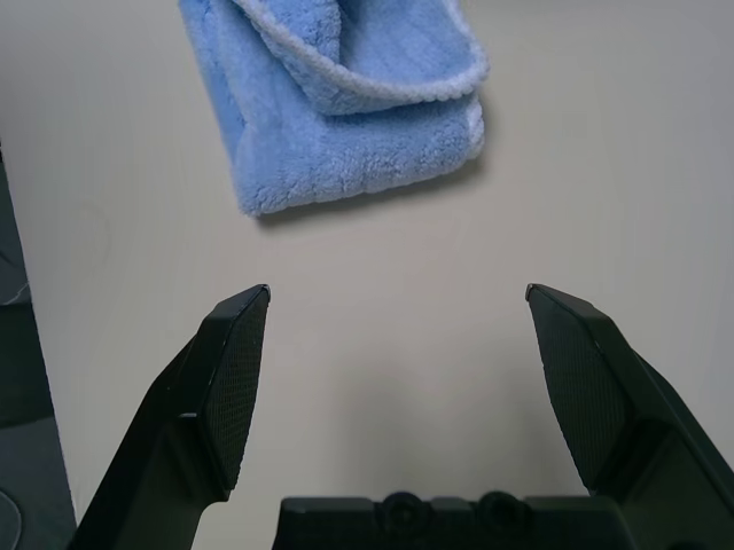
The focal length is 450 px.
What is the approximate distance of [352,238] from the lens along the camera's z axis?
0.227m

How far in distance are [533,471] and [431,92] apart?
182 mm

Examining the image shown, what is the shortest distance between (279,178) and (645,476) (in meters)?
0.176

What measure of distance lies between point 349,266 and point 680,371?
0.168 meters

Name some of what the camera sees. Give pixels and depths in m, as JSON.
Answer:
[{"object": "towel", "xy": [344, 97], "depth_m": 0.203}]

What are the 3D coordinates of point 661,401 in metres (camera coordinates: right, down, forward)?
(0.050, 0.021, 0.075)

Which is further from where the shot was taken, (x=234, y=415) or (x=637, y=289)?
(x=637, y=289)

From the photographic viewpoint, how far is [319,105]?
0.210 meters

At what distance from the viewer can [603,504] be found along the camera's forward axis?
0.061 m

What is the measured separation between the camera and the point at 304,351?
21.9 cm

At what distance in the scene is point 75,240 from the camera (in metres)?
0.226

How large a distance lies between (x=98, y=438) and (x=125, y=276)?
0.077m

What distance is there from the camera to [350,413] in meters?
0.214

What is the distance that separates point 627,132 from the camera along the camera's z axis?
0.753 feet

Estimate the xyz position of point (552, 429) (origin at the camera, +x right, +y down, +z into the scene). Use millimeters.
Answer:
(91, 74, 214)

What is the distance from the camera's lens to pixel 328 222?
0.229 metres

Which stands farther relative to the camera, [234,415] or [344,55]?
[344,55]
